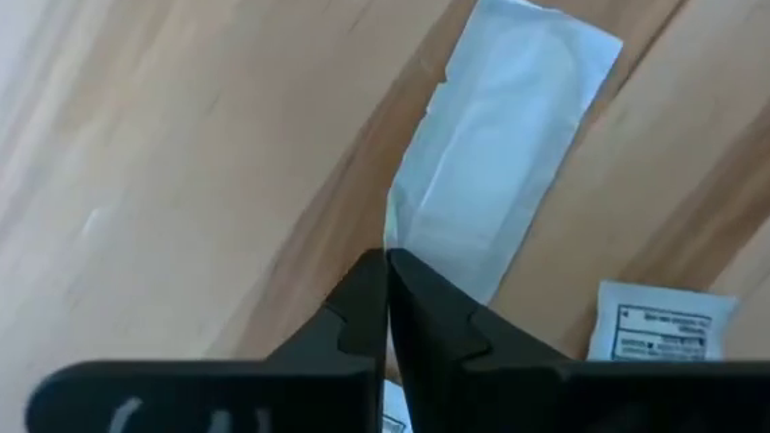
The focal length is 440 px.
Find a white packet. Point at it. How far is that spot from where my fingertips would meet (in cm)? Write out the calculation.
Where the fingertips would meet: pixel (391, 273), depth ≈ 11.0 cm
White packet: pixel (661, 325), depth ≈ 9.1 cm
Forward = object depth − fingertip depth = 9.1 − 11.0 = -1.9 cm
Right of the fingertips ≈ 5.6 cm
Down from the fingertips ≈ 0.8 cm
Straight-line distance = √(forward² + right² + down²) = √((-1.9)² + 5.6² + 0.8²) = 6.0 cm
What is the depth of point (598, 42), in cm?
8.8
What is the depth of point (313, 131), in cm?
9.8
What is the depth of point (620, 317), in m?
0.09
